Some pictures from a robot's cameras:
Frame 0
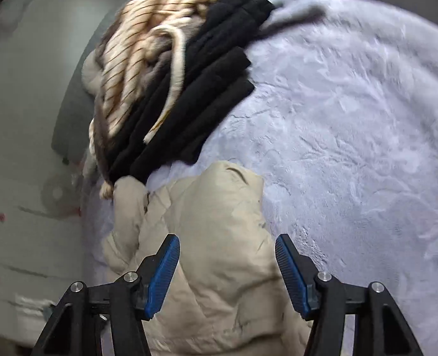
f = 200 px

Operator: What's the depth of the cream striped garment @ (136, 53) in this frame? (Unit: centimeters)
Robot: Approximately 26.6cm.
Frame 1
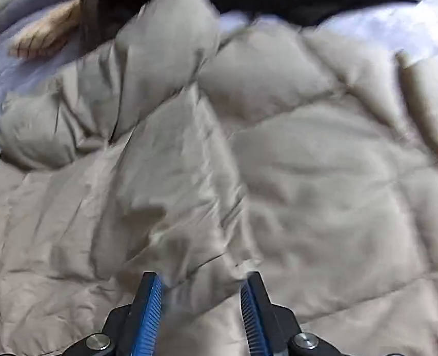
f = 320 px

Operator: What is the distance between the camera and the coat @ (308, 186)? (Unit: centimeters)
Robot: Maybe 15.6cm.
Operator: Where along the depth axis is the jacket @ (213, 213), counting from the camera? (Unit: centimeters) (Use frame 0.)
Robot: Close to 17.9cm.
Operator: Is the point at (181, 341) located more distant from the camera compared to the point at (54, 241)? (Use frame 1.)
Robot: No
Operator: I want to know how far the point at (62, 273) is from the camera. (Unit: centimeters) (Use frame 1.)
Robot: Depth: 17.7cm.
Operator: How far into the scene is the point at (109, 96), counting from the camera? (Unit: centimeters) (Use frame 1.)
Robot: It's roughly 20.0cm from the lens.
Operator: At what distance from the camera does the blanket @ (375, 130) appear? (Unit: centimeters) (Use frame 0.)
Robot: Estimated at 12.5cm.
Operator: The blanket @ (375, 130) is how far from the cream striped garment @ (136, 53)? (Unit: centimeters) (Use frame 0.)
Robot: 35.4cm
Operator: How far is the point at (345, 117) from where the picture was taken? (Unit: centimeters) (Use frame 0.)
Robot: Roughly 14.7cm from the viewpoint.
